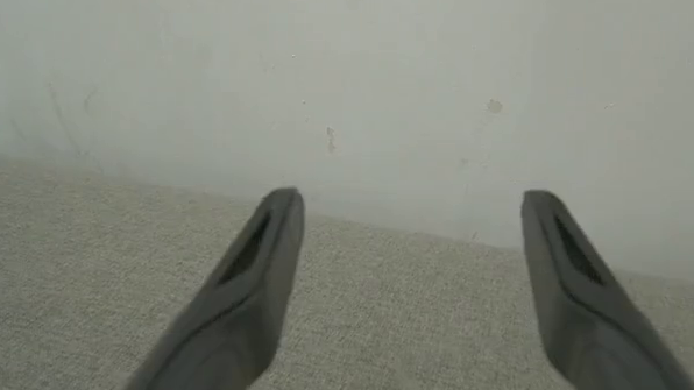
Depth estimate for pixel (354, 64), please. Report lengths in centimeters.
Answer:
41.9 centimeters.
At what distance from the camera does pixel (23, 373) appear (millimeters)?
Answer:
235 millimeters.
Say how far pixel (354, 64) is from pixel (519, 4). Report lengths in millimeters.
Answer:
128 millimeters.
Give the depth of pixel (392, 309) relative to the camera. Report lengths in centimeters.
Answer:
27.5 centimeters.
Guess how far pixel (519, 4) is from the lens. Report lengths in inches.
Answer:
13.8 inches.
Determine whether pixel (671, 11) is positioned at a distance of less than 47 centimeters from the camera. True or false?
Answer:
True.
